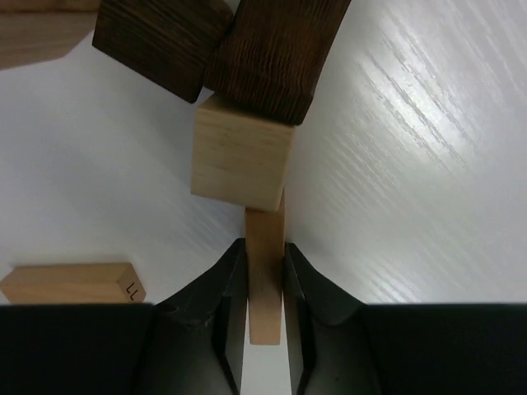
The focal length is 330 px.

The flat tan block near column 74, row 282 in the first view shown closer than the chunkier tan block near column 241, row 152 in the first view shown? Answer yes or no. no
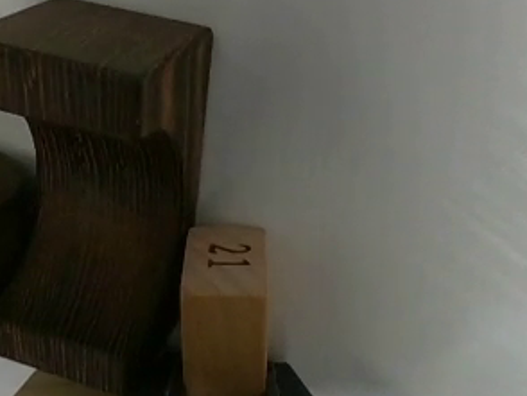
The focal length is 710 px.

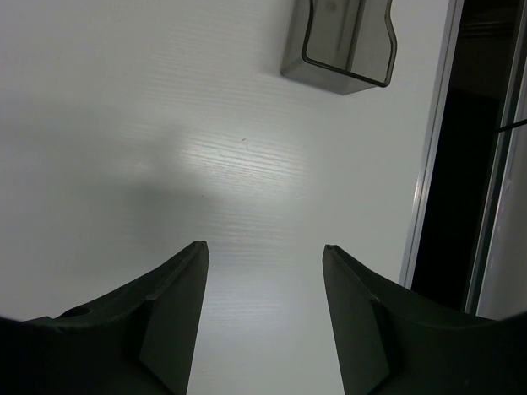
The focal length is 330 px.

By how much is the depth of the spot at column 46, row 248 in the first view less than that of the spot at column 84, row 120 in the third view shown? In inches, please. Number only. 3.9
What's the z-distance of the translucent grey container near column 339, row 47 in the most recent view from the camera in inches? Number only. 12.7
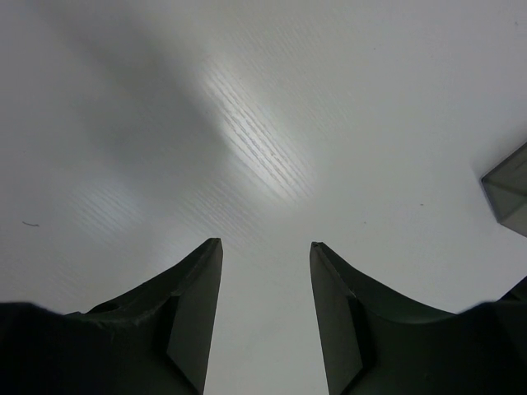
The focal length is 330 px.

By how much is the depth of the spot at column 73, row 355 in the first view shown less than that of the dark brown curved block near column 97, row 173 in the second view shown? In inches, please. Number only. 3.4
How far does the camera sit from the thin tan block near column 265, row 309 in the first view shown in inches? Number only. 5.4
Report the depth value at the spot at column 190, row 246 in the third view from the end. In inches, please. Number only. 4.8
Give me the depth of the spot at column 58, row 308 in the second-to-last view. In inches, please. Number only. 11.1
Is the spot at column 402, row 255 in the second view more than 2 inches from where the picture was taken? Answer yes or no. yes
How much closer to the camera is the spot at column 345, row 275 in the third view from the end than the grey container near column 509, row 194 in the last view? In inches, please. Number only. 6.8
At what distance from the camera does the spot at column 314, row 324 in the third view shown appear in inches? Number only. 14.0
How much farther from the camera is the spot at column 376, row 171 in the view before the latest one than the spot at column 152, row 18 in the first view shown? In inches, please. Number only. 10.5
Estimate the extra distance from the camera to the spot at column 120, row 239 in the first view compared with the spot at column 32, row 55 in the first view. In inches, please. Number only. 2.4
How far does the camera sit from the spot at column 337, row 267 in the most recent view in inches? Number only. 4.2
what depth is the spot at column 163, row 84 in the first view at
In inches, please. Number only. 3.8
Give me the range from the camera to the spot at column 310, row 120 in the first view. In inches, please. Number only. 4.7
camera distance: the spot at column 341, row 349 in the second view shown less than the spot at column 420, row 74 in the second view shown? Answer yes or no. no
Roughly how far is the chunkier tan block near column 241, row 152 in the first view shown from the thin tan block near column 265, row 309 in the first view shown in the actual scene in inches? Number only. 2.9
